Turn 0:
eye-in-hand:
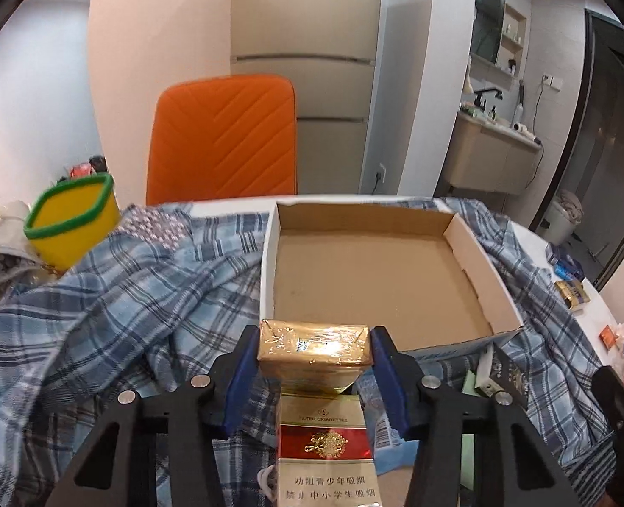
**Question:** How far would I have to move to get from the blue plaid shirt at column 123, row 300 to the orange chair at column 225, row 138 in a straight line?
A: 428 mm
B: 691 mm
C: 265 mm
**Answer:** A

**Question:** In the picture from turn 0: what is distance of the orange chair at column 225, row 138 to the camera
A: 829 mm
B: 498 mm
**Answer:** B

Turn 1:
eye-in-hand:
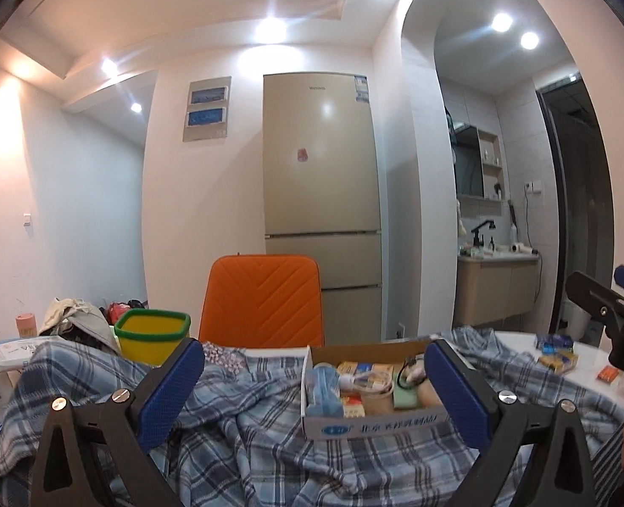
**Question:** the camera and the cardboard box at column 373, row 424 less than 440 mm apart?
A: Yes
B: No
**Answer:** A

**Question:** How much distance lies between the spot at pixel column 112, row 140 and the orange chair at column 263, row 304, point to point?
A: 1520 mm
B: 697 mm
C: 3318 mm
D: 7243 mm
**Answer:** C

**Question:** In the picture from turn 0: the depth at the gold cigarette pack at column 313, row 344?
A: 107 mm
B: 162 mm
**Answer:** A

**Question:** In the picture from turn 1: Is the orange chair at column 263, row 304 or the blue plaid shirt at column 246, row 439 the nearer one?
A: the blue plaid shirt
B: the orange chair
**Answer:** A

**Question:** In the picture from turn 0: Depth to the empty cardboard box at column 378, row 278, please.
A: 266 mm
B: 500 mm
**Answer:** A

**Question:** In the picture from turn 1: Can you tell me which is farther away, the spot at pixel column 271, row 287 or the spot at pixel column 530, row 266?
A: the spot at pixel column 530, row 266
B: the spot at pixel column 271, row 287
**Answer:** A

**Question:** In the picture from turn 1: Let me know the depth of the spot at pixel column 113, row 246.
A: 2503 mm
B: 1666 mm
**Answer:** A

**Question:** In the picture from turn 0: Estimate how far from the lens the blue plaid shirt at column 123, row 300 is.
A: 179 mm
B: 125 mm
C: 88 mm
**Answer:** A

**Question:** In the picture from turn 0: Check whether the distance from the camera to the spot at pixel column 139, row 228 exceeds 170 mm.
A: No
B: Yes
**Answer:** B

